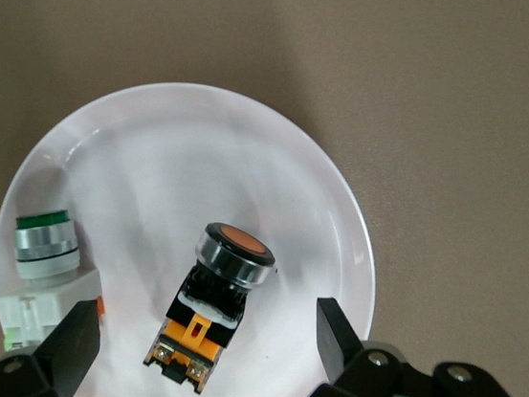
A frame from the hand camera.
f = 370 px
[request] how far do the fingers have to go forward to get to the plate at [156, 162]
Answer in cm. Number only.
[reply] 2.9
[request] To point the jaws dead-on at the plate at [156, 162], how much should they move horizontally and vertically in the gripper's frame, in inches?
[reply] left 1.0, up 2.4
